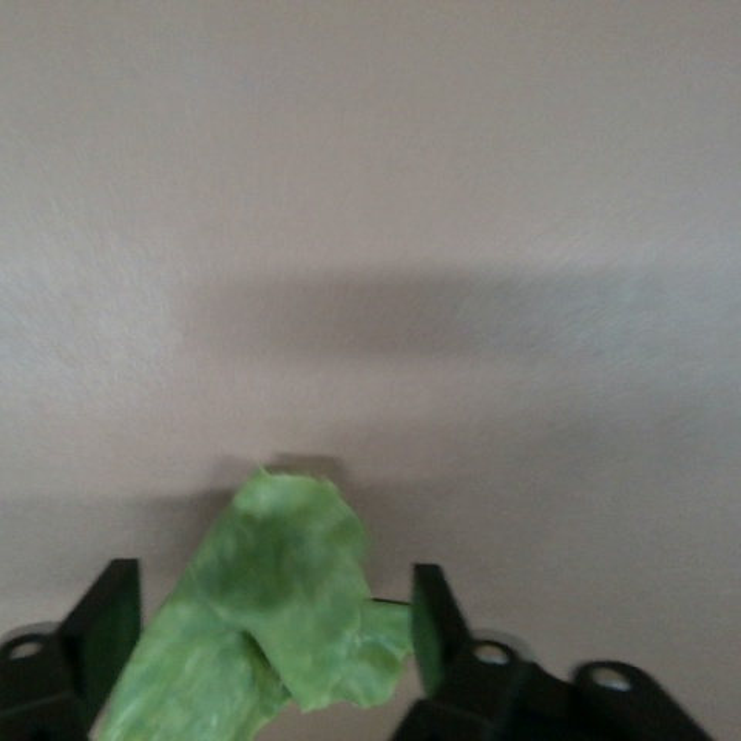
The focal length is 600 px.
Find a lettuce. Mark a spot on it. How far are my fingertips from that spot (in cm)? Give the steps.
Where the fingertips would meet: pixel (276, 603), depth ≈ 16.4 cm
Lettuce: pixel (278, 602), depth ≈ 18.1 cm
Forward = object depth - fingertip depth = 18.1 - 16.4 = 1.7 cm
Right of the fingertips ≈ 0.0 cm
Down from the fingertips ≈ 0.6 cm
Distance = sqrt(forward^2 + right^2 + down^2) = sqrt(1.7^2 + 0.0^2 + 0.6^2) = 1.8 cm
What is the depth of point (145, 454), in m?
0.192
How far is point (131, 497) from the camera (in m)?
0.193
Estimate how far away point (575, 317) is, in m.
0.196
